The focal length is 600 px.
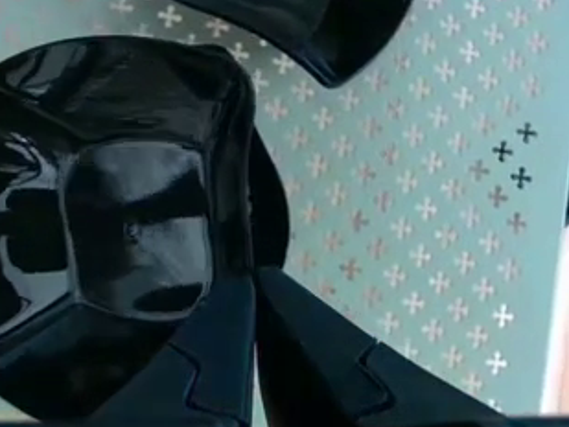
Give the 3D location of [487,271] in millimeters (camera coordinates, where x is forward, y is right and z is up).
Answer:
(216, 68, -20)

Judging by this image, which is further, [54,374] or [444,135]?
[444,135]

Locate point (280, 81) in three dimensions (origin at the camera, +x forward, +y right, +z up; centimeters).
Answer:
(19.9, -0.2, 4.4)

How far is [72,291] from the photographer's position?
0.13 meters

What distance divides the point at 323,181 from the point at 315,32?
48 mm

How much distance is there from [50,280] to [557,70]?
0.19 m

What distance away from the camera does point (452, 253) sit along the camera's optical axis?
21.3cm

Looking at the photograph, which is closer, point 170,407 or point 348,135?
point 170,407

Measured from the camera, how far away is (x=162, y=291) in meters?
0.13

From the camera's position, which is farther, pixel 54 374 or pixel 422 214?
pixel 422 214

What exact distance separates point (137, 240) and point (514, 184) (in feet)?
0.47

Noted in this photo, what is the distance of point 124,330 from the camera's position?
0.13m

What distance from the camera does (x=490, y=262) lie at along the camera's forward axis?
8.52 inches

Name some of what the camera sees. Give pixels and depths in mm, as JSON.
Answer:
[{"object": "glossy black dish", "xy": [91, 229], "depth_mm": 133}]

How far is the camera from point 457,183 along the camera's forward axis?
21.4 centimetres

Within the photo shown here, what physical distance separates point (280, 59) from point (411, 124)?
0.05 m

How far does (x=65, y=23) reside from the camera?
18.2 centimetres

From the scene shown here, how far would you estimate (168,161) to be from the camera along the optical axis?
0.443ft
